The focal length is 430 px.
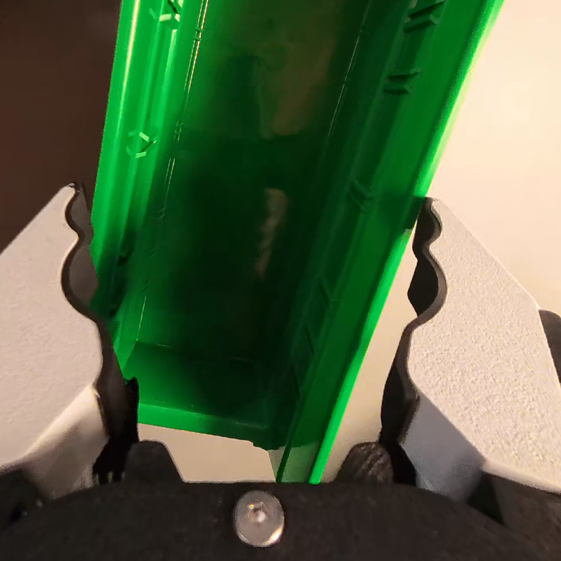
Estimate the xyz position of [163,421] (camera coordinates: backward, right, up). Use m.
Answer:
(-0.209, -0.056, -0.065)

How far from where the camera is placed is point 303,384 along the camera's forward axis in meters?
0.189

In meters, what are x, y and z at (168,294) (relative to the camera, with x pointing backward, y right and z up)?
(-0.224, -0.059, -0.006)

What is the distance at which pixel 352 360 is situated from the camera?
162mm

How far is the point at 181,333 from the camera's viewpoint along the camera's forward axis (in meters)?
0.235

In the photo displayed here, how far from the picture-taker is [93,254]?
13.6 centimetres

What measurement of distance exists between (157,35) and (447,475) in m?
0.141

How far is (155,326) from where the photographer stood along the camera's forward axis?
0.231 metres

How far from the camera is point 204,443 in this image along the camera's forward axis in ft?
1.116

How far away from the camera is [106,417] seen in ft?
0.240

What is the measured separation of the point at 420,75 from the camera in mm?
137

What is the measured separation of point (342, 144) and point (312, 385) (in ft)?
0.340

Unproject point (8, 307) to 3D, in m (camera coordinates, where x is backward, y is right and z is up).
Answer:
(-0.082, -0.053, -0.005)

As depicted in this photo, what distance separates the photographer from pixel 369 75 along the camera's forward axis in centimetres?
17.1
